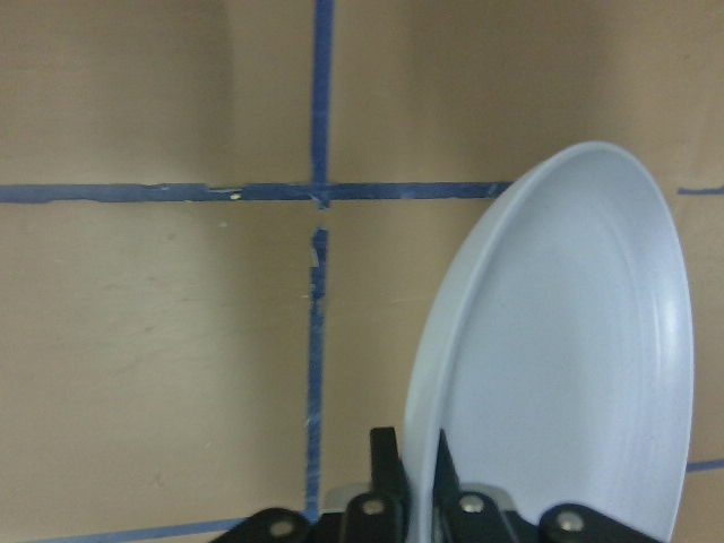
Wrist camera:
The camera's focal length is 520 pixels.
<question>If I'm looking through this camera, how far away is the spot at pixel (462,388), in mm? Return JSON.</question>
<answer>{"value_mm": 172}</answer>
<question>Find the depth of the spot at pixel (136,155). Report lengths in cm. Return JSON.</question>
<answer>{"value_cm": 28.2}</answer>
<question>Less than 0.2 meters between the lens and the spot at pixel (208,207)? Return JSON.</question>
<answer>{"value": false}</answer>
